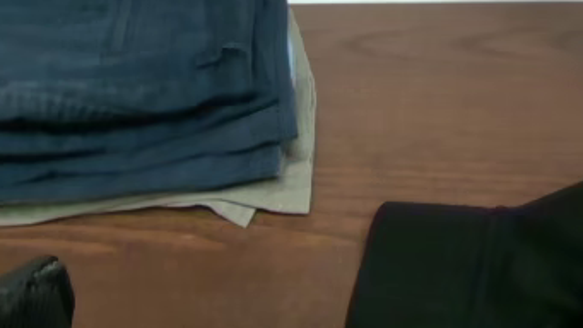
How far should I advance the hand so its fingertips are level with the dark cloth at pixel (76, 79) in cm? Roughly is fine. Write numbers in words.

Twenty-two centimetres.

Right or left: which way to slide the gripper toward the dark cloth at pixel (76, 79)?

Left.

